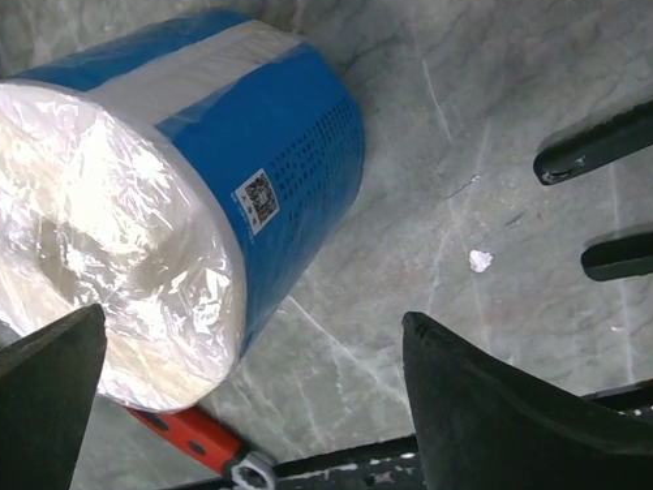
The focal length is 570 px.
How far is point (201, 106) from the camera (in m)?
0.150
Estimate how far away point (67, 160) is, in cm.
14.2
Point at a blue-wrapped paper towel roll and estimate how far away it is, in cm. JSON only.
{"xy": [149, 167], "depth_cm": 13.3}
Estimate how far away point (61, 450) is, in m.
0.118
